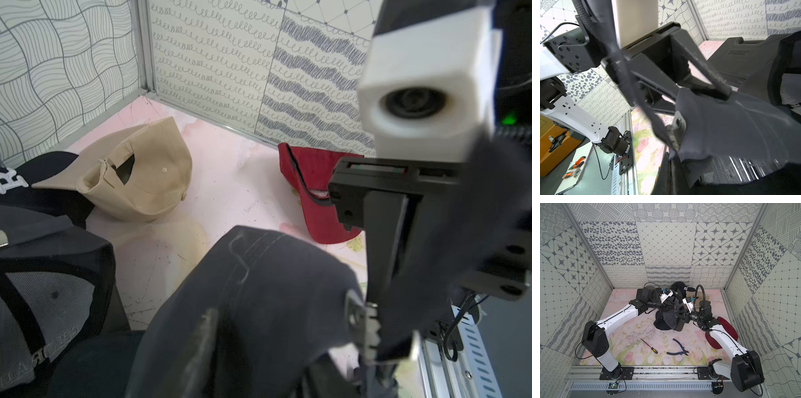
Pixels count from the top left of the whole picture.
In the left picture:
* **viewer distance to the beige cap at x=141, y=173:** 15.4 inches
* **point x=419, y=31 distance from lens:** 2.7 inches
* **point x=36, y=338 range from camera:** 9.9 inches
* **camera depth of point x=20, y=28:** 12.5 inches
